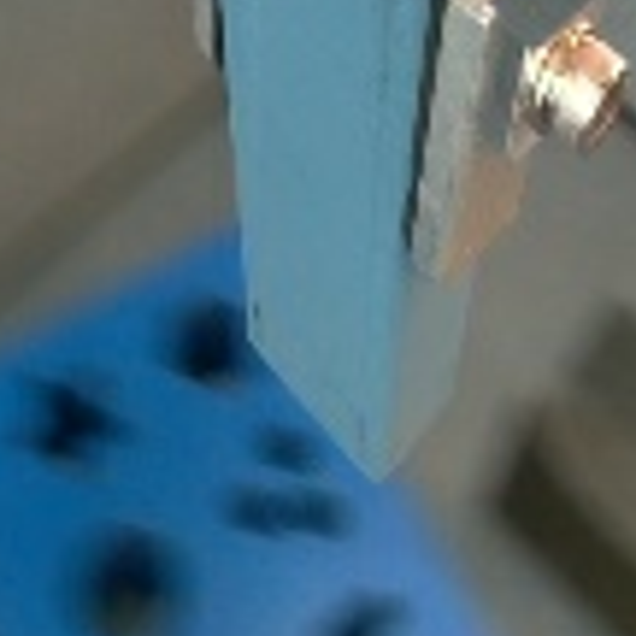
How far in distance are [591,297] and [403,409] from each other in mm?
378

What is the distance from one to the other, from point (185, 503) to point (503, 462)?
15.1cm

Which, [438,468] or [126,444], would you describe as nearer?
[126,444]

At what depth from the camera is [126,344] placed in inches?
16.61

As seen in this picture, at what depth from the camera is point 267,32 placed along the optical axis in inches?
5.36

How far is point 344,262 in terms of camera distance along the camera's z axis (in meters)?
0.155

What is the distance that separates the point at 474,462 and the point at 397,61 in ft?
1.208

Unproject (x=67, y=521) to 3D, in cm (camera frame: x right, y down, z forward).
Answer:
(-10.4, 6.3, 38.1)

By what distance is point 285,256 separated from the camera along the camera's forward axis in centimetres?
17.0

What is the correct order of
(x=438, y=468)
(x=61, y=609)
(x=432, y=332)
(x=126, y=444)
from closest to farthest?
(x=432, y=332) < (x=61, y=609) < (x=126, y=444) < (x=438, y=468)

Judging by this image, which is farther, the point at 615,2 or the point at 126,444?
the point at 615,2

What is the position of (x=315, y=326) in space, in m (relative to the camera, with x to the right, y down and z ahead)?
(-0.001, 0.001, 0.175)

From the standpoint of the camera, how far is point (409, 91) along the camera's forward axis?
0.121 metres

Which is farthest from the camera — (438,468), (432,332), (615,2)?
(615,2)

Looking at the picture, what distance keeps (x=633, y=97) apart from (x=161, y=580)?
0.386 metres

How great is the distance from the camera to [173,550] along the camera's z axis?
38.1 cm

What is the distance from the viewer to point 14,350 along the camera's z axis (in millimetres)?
414

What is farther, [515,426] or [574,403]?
[574,403]

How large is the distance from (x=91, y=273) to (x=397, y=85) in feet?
1.311

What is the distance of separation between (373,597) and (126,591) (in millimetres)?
114

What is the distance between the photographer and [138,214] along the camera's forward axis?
520 millimetres

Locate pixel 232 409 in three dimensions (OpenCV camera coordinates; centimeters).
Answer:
(-3.8, 3.1, 41.2)

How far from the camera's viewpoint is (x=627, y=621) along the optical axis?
0.423m
